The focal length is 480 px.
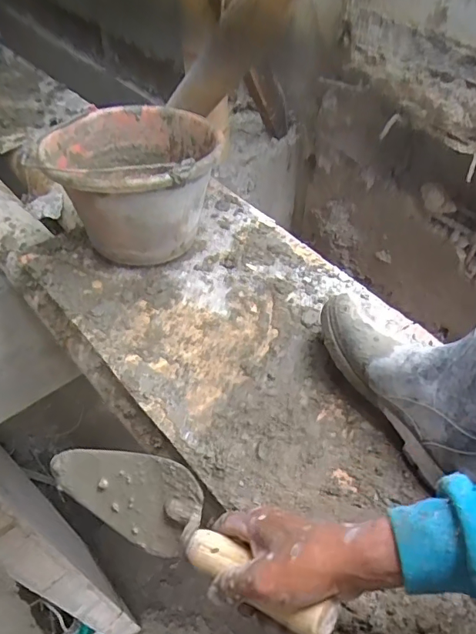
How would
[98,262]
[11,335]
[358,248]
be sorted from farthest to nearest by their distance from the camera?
[358,248], [11,335], [98,262]

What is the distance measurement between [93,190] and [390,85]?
24.65 inches

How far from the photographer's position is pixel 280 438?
0.542 m

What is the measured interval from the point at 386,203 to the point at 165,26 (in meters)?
0.758

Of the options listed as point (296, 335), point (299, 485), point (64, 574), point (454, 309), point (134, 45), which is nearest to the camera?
point (299, 485)

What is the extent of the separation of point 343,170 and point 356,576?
1035mm

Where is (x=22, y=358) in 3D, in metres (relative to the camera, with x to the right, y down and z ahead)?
(-0.443, 0.086, 0.980)

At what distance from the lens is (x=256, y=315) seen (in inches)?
26.05

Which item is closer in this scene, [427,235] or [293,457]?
[293,457]

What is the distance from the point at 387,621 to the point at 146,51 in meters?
1.513

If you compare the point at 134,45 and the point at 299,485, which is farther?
the point at 134,45

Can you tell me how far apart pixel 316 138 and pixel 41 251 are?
73.3 centimetres

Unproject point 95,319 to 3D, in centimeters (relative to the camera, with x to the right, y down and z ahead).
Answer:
(-19.2, 0.4, 63.9)

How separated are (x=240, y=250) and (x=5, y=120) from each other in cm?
56.9

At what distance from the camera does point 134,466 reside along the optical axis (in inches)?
18.68

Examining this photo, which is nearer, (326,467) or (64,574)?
(326,467)

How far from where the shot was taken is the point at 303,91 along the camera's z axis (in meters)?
1.045

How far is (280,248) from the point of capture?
29.53 inches

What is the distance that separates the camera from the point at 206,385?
586 millimetres

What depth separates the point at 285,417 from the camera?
1.844 feet

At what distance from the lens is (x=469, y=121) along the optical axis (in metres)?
0.822

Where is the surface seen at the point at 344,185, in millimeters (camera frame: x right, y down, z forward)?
(259, -321, 1155)

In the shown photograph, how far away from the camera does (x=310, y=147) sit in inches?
46.02
